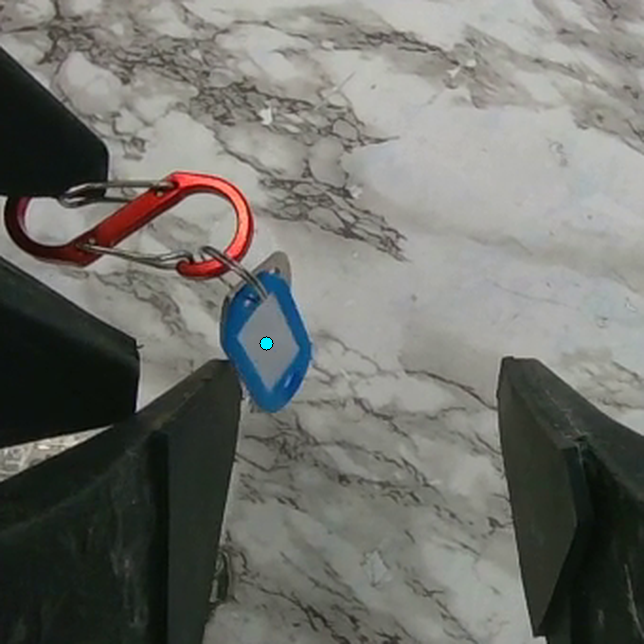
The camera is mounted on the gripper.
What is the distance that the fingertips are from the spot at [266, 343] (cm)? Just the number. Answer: 3.8
